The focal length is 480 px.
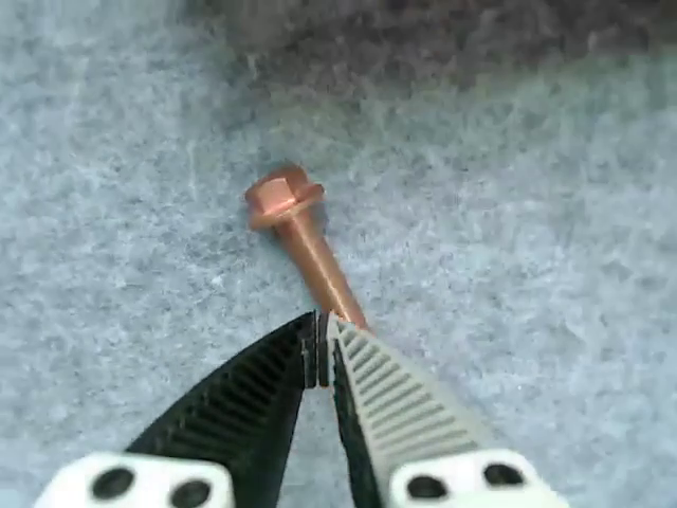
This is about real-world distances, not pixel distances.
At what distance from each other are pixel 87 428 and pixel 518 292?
0.126 meters

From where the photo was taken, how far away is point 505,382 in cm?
13.2

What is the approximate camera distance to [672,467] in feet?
0.460

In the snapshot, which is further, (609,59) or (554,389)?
(554,389)

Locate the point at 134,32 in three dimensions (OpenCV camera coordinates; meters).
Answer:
(-0.044, -0.048, 0.108)

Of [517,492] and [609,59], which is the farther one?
[609,59]

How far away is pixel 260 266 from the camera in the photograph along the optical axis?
123 mm

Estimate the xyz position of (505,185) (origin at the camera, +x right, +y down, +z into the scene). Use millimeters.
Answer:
(42, -15, 115)

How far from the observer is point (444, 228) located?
11.9cm

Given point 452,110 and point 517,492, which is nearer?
point 517,492

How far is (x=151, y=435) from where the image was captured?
8.1 cm

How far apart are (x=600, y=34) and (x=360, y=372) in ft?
0.291

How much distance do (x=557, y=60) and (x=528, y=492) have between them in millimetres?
87

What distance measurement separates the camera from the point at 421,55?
107 mm

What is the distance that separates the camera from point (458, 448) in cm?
7.9

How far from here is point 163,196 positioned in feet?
0.389

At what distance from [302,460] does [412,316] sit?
54 millimetres

